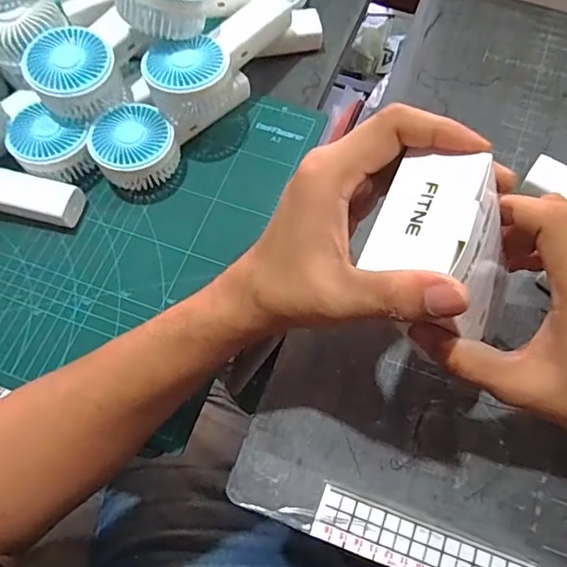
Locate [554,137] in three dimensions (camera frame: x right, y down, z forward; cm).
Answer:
(23.0, -12.3, 41.1)

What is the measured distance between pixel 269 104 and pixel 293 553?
42.8cm

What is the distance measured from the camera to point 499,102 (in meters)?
0.429

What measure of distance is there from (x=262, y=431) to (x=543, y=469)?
0.189 m

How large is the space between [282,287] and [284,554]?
370 millimetres

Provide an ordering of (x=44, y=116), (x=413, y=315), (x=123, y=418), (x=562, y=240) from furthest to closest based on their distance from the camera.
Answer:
(x=44, y=116), (x=123, y=418), (x=562, y=240), (x=413, y=315)

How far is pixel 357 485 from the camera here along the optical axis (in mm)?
334

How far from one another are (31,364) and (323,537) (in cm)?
24.0

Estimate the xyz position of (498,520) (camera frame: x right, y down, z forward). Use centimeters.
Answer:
(13.9, 15.3, 31.7)

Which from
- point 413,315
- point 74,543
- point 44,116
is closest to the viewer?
point 413,315

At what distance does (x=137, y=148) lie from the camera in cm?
39.9

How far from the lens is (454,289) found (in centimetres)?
18.6

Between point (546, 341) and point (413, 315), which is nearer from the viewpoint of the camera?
point (413, 315)

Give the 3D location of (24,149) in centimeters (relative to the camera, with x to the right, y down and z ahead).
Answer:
(-19.6, -10.3, 40.6)

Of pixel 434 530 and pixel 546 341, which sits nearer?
pixel 546 341

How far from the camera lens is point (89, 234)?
419 millimetres

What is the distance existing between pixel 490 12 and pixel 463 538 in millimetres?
454

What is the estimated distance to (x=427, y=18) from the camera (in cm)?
46.9

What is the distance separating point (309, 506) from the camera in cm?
33.4

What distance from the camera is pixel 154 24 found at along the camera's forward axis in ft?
1.264

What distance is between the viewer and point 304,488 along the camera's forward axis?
1.108 feet

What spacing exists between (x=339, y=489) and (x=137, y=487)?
331 mm

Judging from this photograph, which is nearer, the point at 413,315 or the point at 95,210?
the point at 413,315
